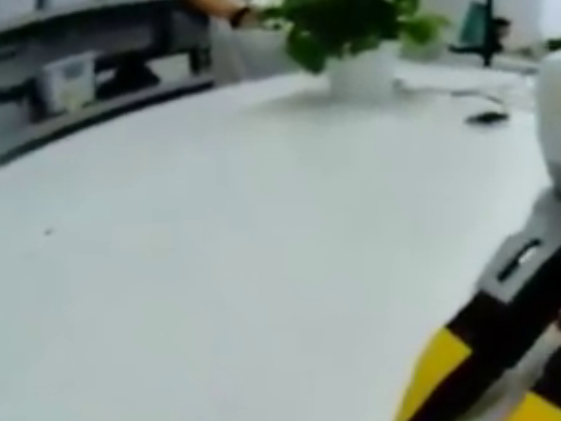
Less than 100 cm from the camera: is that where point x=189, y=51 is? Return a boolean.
False
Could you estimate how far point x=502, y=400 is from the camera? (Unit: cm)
14.1 cm
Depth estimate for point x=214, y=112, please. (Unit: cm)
85.2 cm
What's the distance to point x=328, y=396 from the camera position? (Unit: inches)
6.4 in
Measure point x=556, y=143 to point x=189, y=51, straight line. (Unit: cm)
295.3 cm
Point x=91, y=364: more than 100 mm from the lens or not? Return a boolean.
True
